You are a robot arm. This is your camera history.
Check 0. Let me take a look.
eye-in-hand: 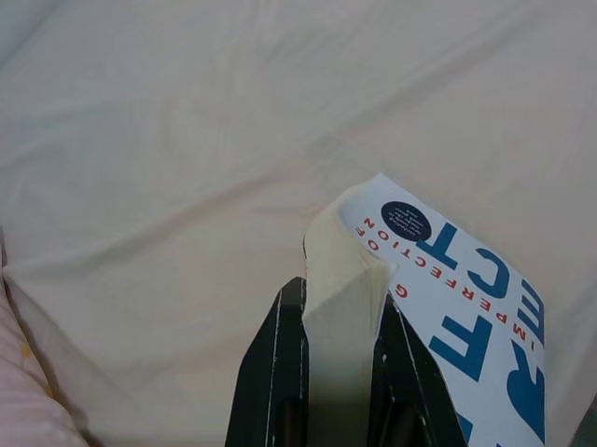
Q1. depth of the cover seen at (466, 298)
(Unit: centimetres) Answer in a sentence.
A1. The estimated depth of the cover seen at (466, 298) from the camera is 17.2 cm.

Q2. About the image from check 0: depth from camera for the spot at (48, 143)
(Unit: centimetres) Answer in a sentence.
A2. The distance between the lens and the spot at (48, 143) is 45.7 cm.

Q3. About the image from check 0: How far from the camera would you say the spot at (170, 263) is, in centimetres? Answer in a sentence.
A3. The spot at (170, 263) appears at a camera distance of 32.5 cm.

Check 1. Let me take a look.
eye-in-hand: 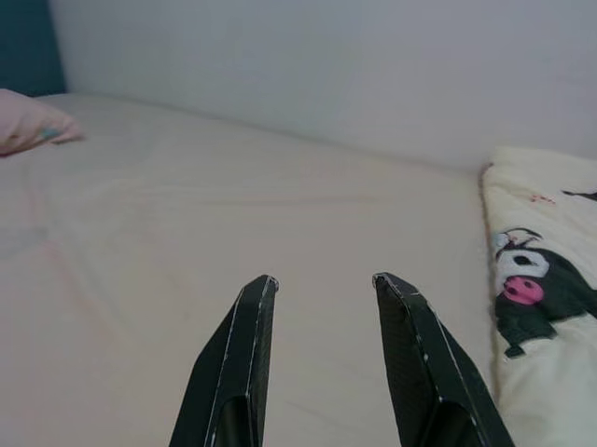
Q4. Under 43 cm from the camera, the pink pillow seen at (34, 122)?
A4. nope

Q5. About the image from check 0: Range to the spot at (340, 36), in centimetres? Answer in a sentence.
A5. The camera is separated from the spot at (340, 36) by 35.0 cm.

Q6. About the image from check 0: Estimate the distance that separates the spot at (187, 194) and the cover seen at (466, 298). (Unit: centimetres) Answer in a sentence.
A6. The distance from the spot at (187, 194) to the cover seen at (466, 298) is 25.4 cm.

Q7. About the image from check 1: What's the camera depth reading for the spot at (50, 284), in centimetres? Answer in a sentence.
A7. From the lens, the spot at (50, 284) is about 44.0 cm away.

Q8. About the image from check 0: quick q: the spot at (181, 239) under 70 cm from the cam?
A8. yep

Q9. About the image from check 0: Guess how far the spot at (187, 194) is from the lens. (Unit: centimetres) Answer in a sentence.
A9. The distance from the camera to the spot at (187, 194) comes out to 34.5 cm.

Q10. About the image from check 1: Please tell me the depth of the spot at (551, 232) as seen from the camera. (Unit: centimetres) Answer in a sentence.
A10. The distance from the camera to the spot at (551, 232) is 55.9 cm.

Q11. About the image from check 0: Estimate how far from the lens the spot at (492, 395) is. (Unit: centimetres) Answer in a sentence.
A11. The spot at (492, 395) has a depth from the camera of 14.2 cm.

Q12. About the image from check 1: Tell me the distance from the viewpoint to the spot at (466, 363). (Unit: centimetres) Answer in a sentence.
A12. The camera sees the spot at (466, 363) at a depth of 7.4 cm.

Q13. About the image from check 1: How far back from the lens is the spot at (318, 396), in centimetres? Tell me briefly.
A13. The spot at (318, 396) sits 34.3 cm from the camera.

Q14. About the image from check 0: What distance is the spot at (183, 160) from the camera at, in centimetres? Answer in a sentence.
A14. Seen from the camera, the spot at (183, 160) lies at a depth of 36.3 cm.

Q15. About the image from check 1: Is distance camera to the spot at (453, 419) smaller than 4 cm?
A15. nope

